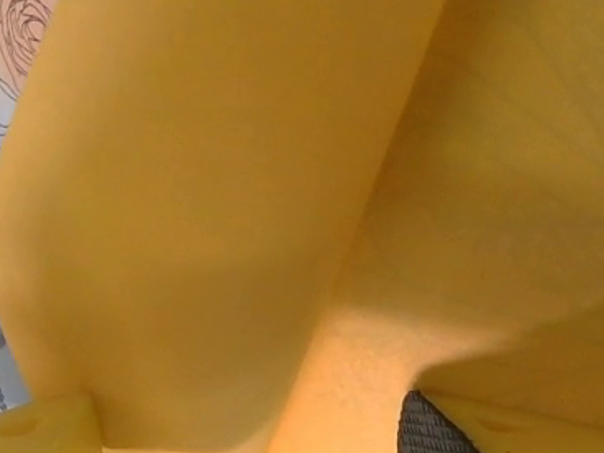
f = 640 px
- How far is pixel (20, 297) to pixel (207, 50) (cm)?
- My estimate is 4.6 cm.
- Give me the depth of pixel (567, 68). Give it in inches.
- 2.6 in.
